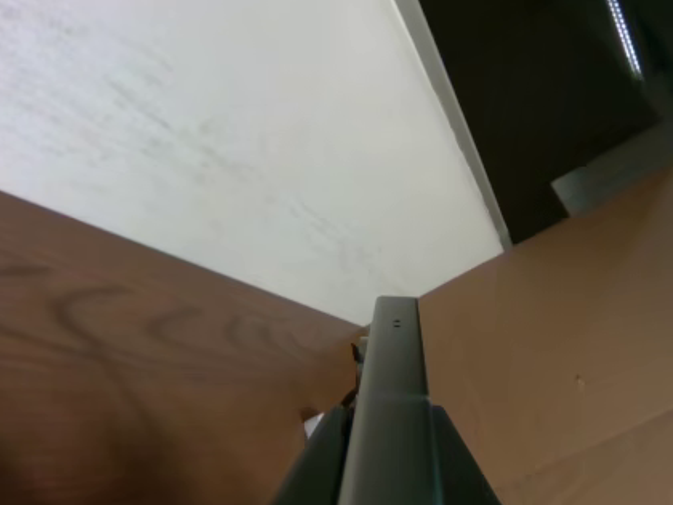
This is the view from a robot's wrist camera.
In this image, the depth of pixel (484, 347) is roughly one thousand sixty-six millimetres.
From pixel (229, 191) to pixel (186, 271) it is one hundred thirty-five millimetres.
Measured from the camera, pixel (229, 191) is five hundred seventy-five millimetres away.
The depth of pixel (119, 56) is three hundred ninety-one millimetres.
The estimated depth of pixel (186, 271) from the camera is six hundred fifty-one millimetres.
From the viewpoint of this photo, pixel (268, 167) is five hundred sixty-four millimetres away.
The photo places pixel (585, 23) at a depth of six hundred twenty-seven millimetres.
